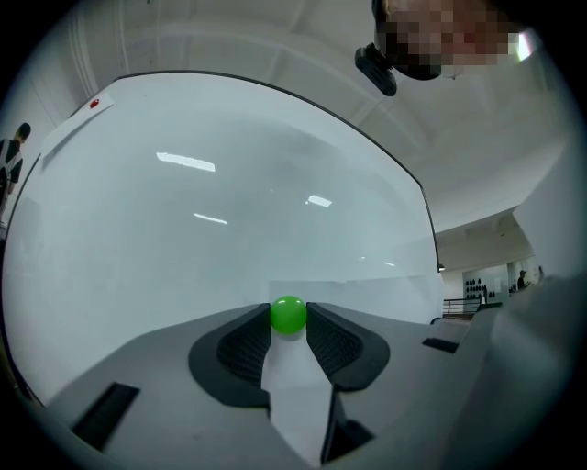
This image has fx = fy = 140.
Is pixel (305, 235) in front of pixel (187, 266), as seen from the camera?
No

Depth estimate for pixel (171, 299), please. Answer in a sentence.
The distance between the lens and pixel (171, 299) is 9.2 cm.

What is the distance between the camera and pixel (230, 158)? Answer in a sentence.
Pixel (230, 158) has a depth from the camera of 14.9 cm.

